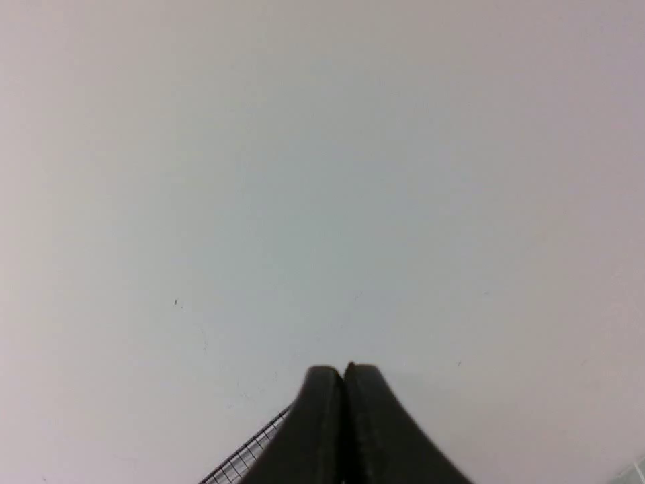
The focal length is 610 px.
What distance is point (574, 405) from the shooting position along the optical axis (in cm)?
56.1

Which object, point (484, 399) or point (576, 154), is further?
point (484, 399)

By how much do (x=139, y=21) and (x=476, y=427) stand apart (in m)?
0.48

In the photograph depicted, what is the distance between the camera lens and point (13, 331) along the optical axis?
0.66 metres

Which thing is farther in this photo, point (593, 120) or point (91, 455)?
point (91, 455)

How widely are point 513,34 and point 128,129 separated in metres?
0.35

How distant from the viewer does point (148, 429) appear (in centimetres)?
65.0

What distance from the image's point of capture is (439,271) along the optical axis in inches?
22.29

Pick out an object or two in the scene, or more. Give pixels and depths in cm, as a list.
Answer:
- wall [283, 169]: 57.8 cm

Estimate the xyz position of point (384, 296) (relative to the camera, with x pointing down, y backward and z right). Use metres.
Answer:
(0.052, -0.580, 0.059)

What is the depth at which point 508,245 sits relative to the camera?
0.55 meters

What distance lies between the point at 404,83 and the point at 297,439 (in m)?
0.49

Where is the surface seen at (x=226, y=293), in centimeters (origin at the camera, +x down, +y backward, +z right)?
(5.2, -61.0, -9.7)

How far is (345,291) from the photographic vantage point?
587mm

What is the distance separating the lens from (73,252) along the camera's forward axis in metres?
0.63

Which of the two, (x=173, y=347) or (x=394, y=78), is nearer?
(x=394, y=78)

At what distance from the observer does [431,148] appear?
1.801 feet

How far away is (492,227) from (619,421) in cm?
21.3
